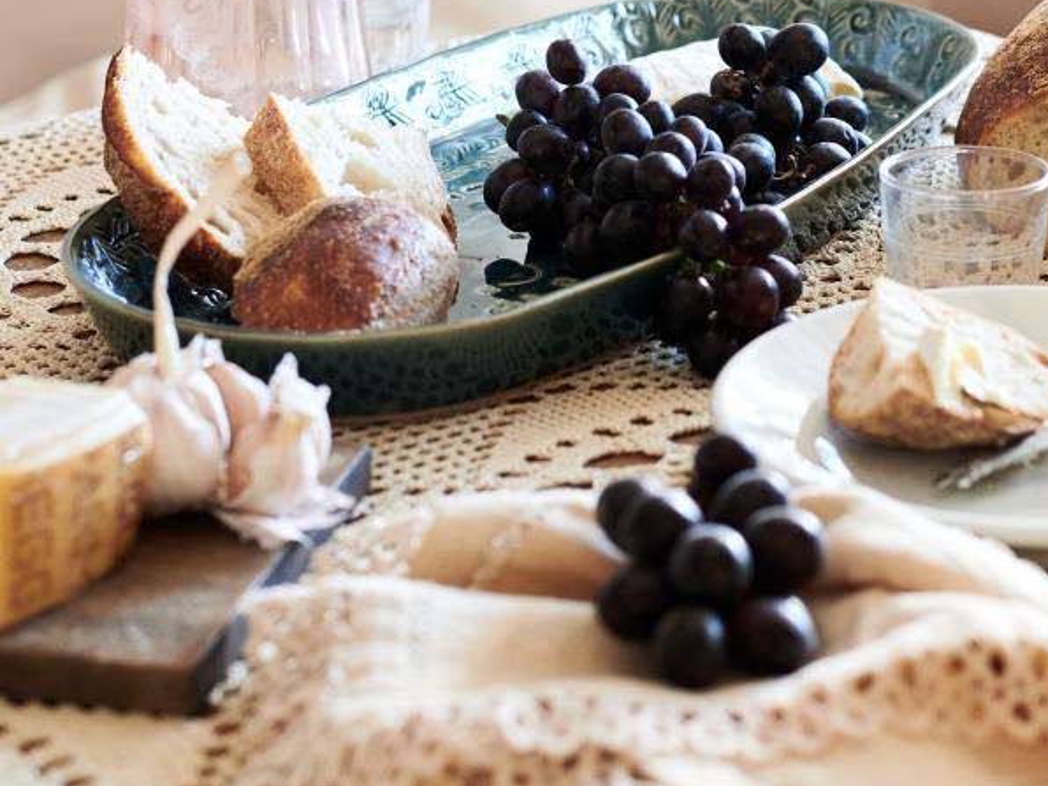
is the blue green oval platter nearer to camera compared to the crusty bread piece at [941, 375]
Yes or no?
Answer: no
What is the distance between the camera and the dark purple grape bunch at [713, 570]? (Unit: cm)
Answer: ~92.1 centimeters
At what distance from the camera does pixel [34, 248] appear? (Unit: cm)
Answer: ~132.0 centimeters
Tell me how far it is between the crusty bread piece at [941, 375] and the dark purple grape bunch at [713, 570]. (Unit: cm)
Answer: ~16.2 centimeters
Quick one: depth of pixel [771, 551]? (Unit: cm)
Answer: ~93.4 centimeters
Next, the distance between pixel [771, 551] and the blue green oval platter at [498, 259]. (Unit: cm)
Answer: ~32.8 centimeters
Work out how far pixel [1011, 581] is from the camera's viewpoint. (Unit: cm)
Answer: ~93.7 centimeters
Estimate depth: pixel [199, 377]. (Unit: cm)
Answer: ~102.8 centimeters
